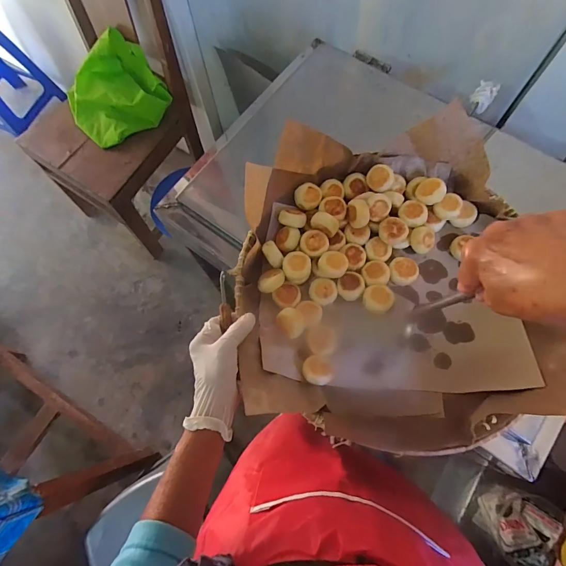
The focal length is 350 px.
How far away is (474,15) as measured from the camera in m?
0.67

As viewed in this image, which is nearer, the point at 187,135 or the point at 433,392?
the point at 433,392

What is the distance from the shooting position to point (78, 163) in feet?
3.45

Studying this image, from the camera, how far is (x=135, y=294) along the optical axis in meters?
1.35

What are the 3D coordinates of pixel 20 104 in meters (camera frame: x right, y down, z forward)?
(-1.110, -0.758, 1.462)

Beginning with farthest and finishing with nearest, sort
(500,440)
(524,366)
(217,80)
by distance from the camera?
(217,80), (500,440), (524,366)

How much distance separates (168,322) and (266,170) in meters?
1.02

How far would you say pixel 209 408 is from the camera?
1.242ft

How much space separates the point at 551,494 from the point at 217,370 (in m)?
0.74

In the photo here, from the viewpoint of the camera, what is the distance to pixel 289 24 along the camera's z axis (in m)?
0.87

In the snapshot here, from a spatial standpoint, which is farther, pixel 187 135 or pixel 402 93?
pixel 187 135

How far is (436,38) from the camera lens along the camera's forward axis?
0.73m

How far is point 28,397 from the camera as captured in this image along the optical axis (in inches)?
52.35

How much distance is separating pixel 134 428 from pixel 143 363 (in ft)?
0.76

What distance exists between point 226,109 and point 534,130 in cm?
94.4

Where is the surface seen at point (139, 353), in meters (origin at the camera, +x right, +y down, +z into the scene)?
(-0.552, 0.271, 1.326)

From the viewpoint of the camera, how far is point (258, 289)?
1.650 ft

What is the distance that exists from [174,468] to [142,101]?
3.441ft

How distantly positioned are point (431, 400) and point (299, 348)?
184 mm

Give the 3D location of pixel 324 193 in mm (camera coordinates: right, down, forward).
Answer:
(63, -137, 529)

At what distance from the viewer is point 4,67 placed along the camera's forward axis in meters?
1.47

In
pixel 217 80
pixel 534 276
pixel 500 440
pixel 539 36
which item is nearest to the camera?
pixel 534 276
